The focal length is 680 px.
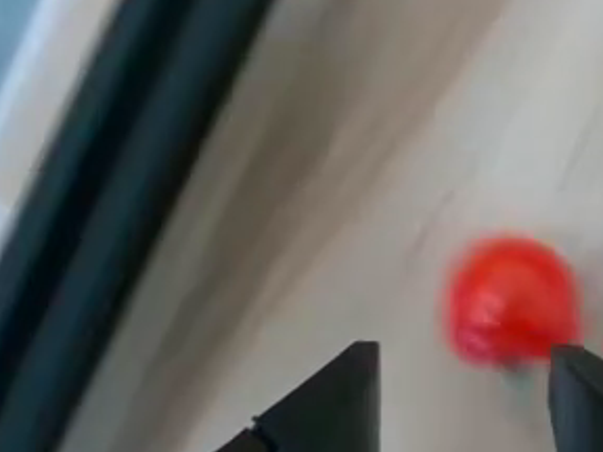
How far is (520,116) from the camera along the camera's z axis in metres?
0.115

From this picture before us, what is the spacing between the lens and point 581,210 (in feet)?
0.373

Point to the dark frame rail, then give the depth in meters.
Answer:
(130,145), 0.119 meters

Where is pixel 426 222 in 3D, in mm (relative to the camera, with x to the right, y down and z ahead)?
(22, -1, 118)

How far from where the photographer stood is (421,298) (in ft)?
0.390

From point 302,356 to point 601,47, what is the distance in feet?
0.249

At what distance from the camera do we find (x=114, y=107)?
118 millimetres

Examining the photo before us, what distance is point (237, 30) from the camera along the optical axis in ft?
0.402

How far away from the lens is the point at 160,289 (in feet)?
0.410

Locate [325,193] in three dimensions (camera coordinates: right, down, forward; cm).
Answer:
(0.5, -0.6, 12.0)

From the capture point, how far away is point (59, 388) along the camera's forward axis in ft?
0.413

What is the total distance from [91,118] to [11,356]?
1.69 inches

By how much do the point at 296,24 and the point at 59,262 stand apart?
0.057 m

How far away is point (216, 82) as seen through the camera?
0.408ft

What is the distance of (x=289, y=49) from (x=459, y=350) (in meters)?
0.060

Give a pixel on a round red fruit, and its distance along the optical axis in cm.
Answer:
(509, 298), 11.0 cm
